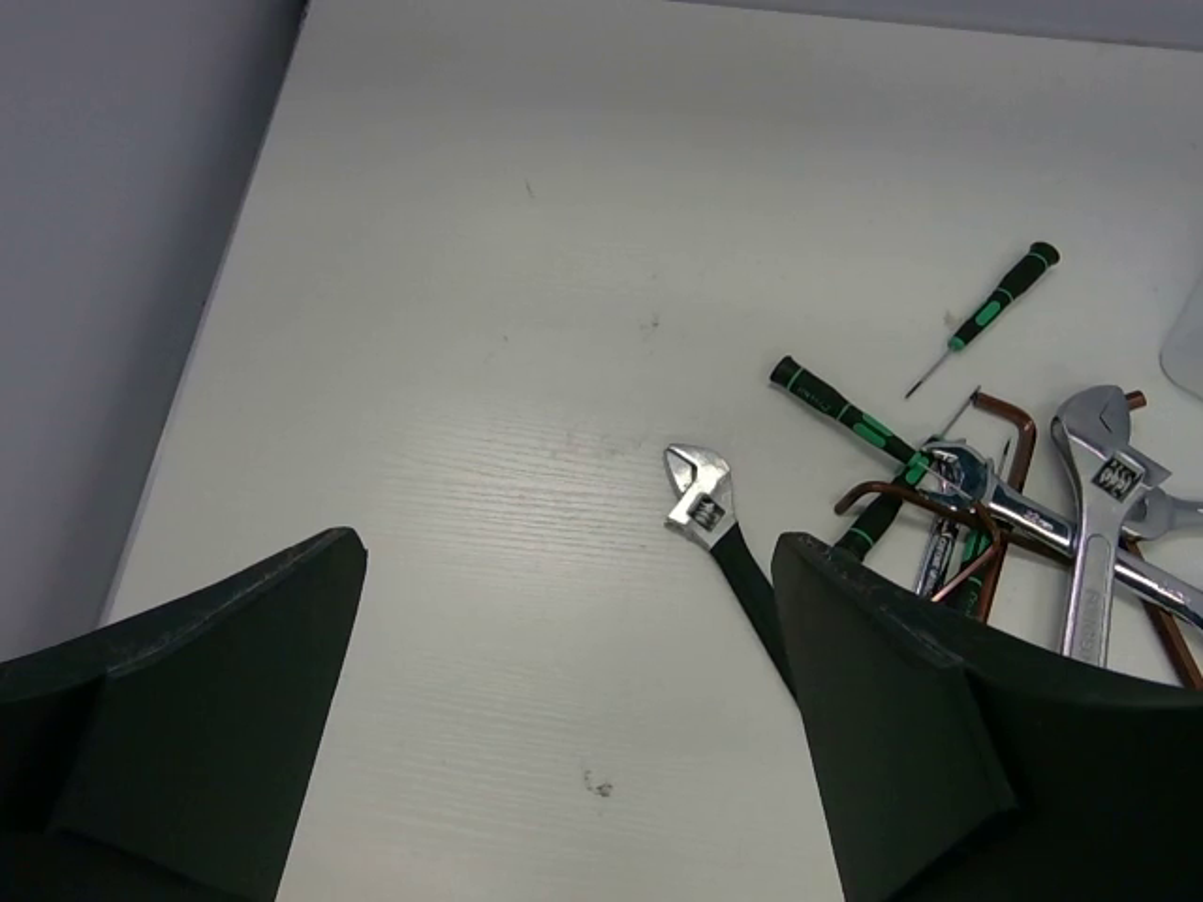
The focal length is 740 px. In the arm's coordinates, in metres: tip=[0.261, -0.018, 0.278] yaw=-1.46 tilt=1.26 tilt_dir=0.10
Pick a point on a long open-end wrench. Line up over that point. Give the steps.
Long open-end wrench: at (1171, 592)
Where the gripper would land: (575, 672)
Offset right in the image ≈ 0.324 m
Offset up in the image ≈ 0.040 m
Image right, in the arm's axes = (cos(yaw), sin(yaw)) = (cos(-1.46), sin(-1.46)) = (0.111, -0.994)
Image up, in the arm's axes = (-sin(yaw), cos(yaw)) = (0.994, 0.111)
Move = offset right * image right + offset up * image up = 0.324 * (0.111, -0.994) + 0.040 * (0.994, 0.111) = (0.076, -0.318) m
Target = tip + move = (0.261, -0.018) + (0.076, -0.318) = (0.337, -0.336) m
Distance to move = sqrt(0.076^2 + (-0.318)^2) = 0.327 m
Lined up before moving (within 0.02 m)? 0.327 >= 0.02, so no
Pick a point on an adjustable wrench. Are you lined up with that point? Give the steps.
Adjustable wrench: at (1109, 470)
Where the gripper would land: (575, 672)
Offset right in the image ≈ 0.296 m
Offset up in the image ≈ 0.105 m
Image right, in the arm's axes = (cos(yaw), sin(yaw)) = (cos(-1.46), sin(-1.46)) = (0.111, -0.994)
Image up, in the arm's axes = (-sin(yaw), cos(yaw)) = (0.994, 0.111)
Move = offset right * image right + offset up * image up = 0.296 * (0.111, -0.994) + 0.105 * (0.994, 0.111) = (0.137, -0.283) m
Target = tip + move = (0.261, -0.018) + (0.137, -0.283) = (0.398, -0.301) m
Distance to move = sqrt(0.137^2 + (-0.283)^2) = 0.314 m
Lined up (within 0.02 m)? 0.314 >= 0.02, so no
